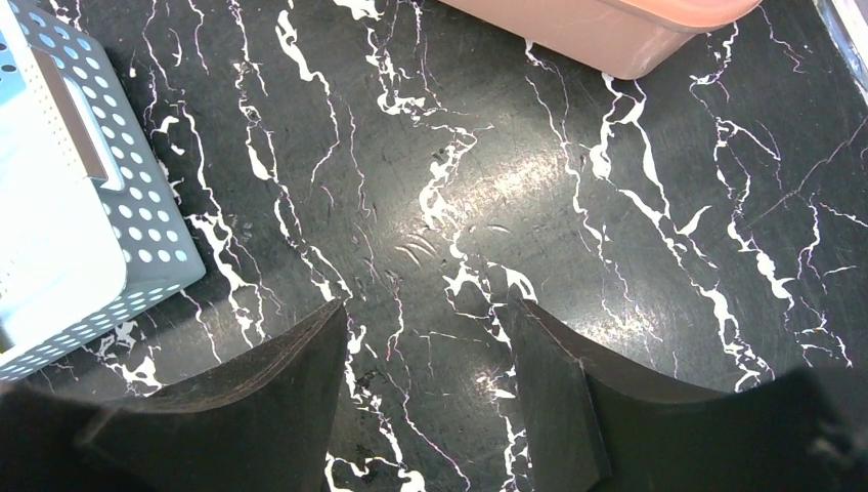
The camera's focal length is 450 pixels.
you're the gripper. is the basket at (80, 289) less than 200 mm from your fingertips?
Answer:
No
